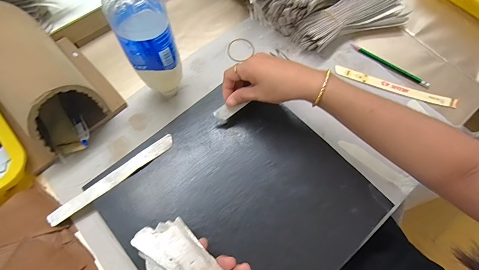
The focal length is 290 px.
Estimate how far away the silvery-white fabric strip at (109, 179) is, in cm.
41.0
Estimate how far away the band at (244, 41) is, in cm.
52.4
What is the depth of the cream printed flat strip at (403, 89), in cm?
49.6
